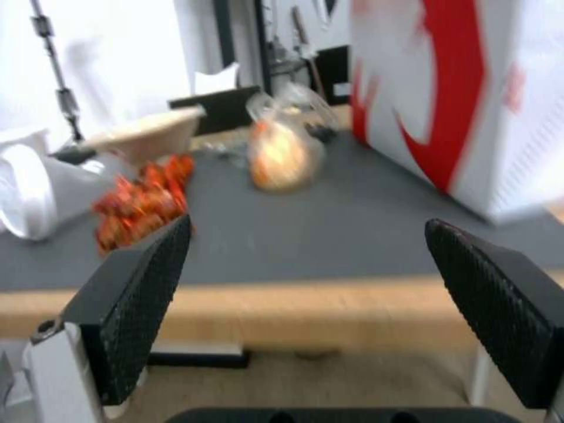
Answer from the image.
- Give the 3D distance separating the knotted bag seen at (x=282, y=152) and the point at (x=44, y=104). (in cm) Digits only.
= 104
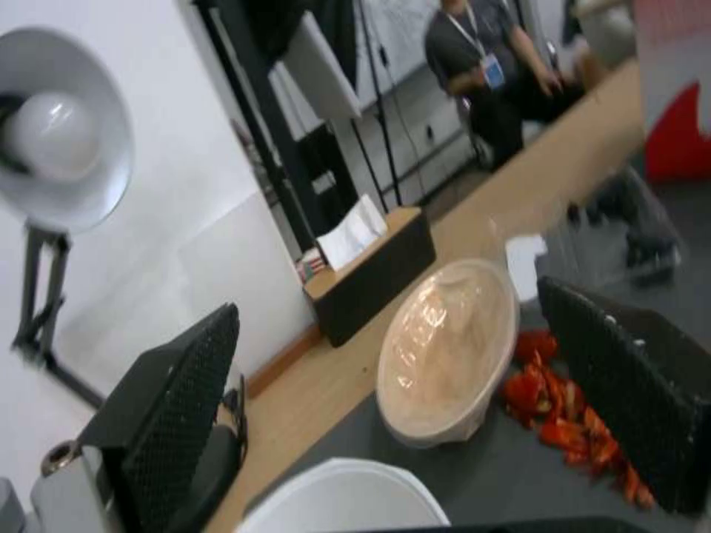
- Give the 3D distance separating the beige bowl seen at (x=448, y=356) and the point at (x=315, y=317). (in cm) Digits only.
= 29
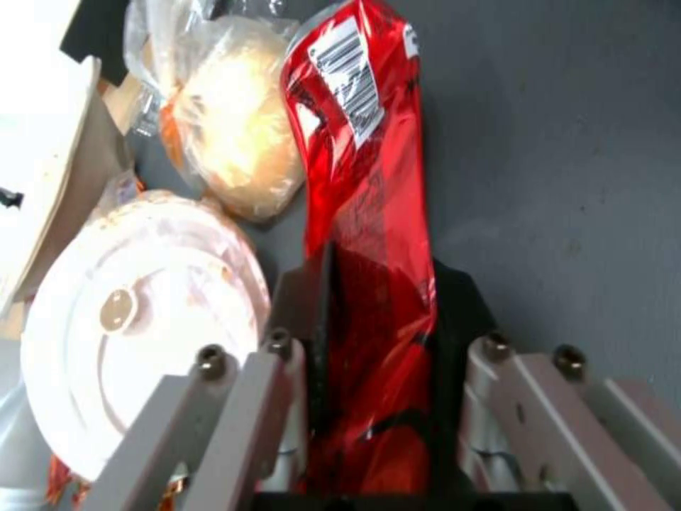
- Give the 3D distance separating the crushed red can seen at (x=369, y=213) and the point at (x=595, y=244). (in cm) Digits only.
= 7
